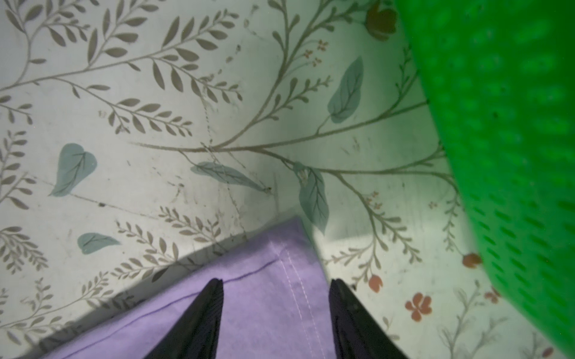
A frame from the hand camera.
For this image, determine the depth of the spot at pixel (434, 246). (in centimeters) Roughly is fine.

I'd estimate 12 centimeters.

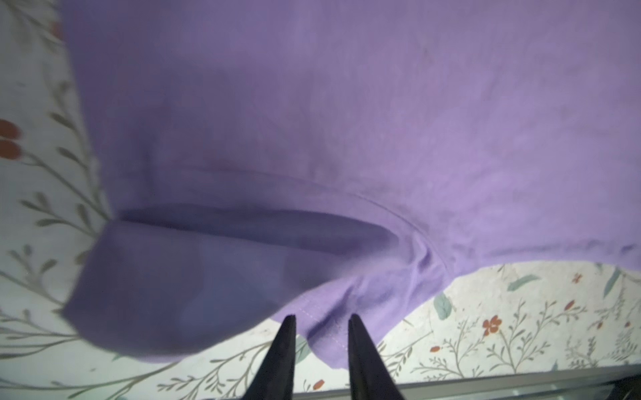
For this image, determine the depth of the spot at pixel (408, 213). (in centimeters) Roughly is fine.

I'd estimate 12 centimeters.

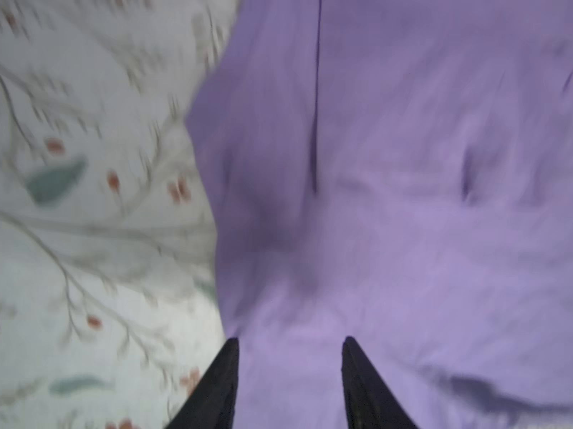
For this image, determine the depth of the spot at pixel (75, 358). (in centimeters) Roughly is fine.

I'd estimate 13 centimeters.

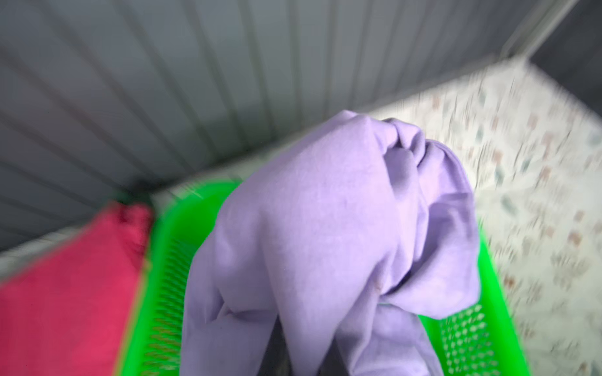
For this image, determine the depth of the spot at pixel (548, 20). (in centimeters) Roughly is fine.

I'd estimate 45 centimeters.

